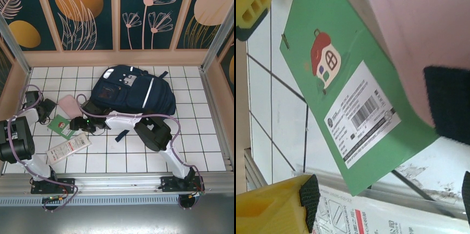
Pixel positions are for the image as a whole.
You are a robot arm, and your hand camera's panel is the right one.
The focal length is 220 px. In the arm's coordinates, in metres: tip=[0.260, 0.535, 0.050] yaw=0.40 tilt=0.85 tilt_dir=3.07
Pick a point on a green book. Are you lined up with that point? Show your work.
Green book: pixel (359, 98)
Where the gripper would land, going straight down: (432, 163)
Offset right in the picture ≈ -0.045 m
Offset up in the picture ≈ 0.034 m
Picture right, in the arm's axes = (cos(yaw), sin(yaw)) = (cos(0.40), sin(0.40)) = (0.921, 0.389)
Picture up, in the arm's axes = (-sin(yaw), cos(yaw)) = (-0.389, 0.921)
Move = offset right * picture right + offset up * picture up = -0.045 * (0.921, 0.389) + 0.034 * (-0.389, 0.921) = (-0.055, 0.014) m
Goal = tip + move = (0.260, 0.535) + (-0.055, 0.014) = (0.205, 0.549) m
Distance to move = sqrt((-0.055)^2 + 0.014^2) = 0.057 m
Lined up (within 0.02 m)? 0.057 >= 0.02, so no
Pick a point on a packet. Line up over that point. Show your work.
Packet: pixel (375, 218)
Where the gripper would land, going straight down: (432, 163)
Offset right in the picture ≈ -0.050 m
Offset up in the picture ≈ -0.056 m
Picture right, in the arm's axes = (cos(yaw), sin(yaw)) = (cos(0.40), sin(0.40)) = (0.921, 0.389)
Picture up, in the arm's axes = (-sin(yaw), cos(yaw)) = (-0.389, 0.921)
Move = offset right * picture right + offset up * picture up = -0.050 * (0.921, 0.389) + (-0.056) * (-0.389, 0.921) = (-0.024, -0.071) m
Goal = tip + move = (0.260, 0.535) + (-0.024, -0.071) = (0.236, 0.464) m
Distance to move = sqrt((-0.024)^2 + (-0.071)^2) = 0.075 m
Lined up before moving (within 0.02 m)? 0.075 >= 0.02, so no
